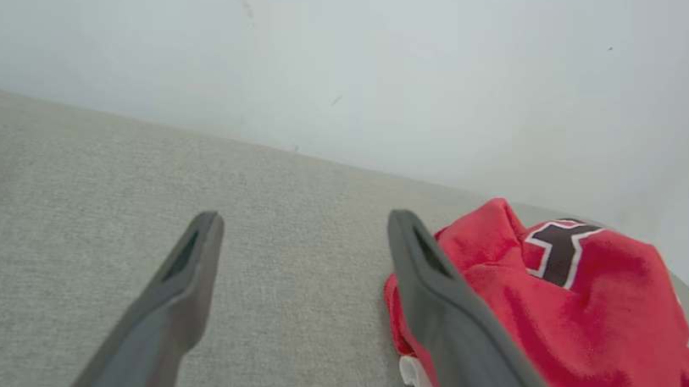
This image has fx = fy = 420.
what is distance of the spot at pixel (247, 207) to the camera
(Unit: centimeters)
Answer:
26.9 centimeters or so.
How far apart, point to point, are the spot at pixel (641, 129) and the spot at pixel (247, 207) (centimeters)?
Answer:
78.6 centimeters
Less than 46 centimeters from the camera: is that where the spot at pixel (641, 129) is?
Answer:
No.
